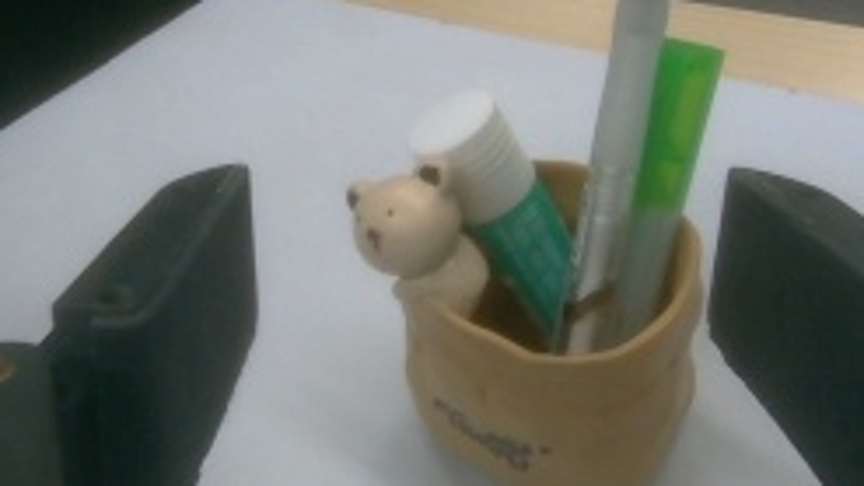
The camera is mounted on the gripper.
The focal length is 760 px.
If you measured straight from the green marker near 687,78 to the toy bear near 414,243 with a ruler, what would you get in cm? Answer: Approximately 7.4 cm.
The toy bear: how wide in cm? Answer: Approximately 2.3 cm.
Check the length of the toy bear. I need it in cm. Answer: Approximately 3.3 cm.
Depth to the green marker, please. I need it in cm. Answer: Approximately 17.6 cm.
